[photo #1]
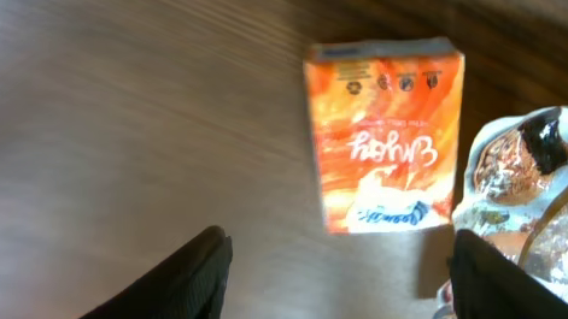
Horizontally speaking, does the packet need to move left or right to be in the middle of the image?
Left.

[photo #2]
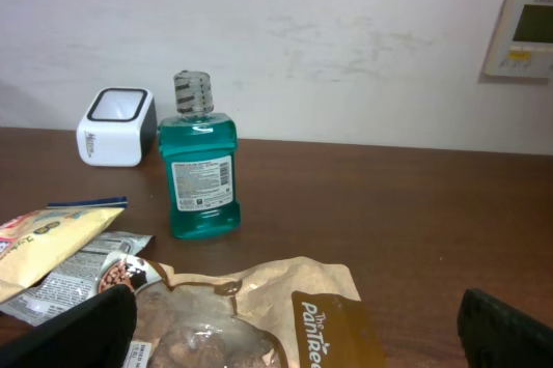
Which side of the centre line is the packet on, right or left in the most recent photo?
Left.

